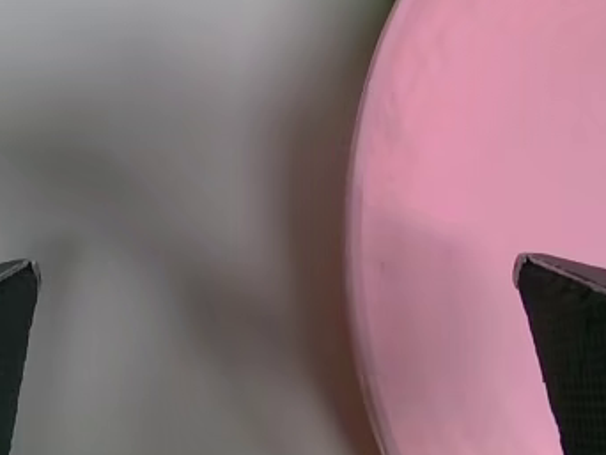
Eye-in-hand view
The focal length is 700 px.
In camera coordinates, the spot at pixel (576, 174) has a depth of 6.7 inches.
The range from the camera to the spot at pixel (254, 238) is 5.9 inches.
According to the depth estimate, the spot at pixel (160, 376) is 5.2 inches from the camera.
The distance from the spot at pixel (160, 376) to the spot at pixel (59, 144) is 2.0 inches.
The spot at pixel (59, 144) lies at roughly 5.4 inches from the camera.
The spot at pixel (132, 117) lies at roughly 5.8 inches from the camera.
